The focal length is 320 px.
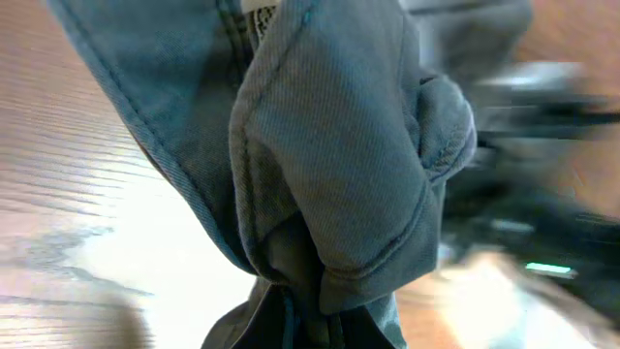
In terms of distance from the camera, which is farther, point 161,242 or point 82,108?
point 161,242

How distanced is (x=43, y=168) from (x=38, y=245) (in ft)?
0.205

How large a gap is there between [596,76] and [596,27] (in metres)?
0.061

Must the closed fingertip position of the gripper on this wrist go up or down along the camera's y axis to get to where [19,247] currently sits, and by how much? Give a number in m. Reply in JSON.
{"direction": "down", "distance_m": 0.022}

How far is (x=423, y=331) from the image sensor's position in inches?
16.20

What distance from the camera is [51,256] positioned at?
0.815ft

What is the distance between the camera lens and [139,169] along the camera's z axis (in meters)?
0.256

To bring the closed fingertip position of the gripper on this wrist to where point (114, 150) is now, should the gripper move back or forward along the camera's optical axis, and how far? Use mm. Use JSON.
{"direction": "forward", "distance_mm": 152}

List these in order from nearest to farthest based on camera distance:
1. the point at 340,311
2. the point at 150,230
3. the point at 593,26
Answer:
the point at 340,311
the point at 150,230
the point at 593,26

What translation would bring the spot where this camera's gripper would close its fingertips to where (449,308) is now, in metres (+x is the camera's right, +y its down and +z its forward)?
(0.185, 0.146, 0.324)

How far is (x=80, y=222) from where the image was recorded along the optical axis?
0.250 meters

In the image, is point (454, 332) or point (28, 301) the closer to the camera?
point (28, 301)

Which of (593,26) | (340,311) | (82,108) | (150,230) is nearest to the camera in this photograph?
(340,311)

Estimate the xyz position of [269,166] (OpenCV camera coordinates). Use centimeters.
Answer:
(-1.2, -0.2, 8.9)

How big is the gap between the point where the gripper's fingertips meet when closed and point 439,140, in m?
0.063

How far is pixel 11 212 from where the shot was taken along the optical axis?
0.233 meters

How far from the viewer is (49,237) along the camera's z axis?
0.804ft

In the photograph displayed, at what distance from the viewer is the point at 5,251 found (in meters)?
0.238

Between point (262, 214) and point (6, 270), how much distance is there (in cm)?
27.5

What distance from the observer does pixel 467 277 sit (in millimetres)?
417

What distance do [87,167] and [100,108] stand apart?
0.047 m

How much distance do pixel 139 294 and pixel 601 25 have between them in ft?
1.976

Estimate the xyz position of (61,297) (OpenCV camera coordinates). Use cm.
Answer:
(-20.8, 10.1, 25.8)

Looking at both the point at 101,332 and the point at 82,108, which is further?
the point at 101,332

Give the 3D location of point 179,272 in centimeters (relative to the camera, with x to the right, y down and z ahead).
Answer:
(-12.2, 9.0, 28.7)

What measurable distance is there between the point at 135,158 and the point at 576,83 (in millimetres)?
516

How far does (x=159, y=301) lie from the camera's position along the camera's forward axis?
0.939ft
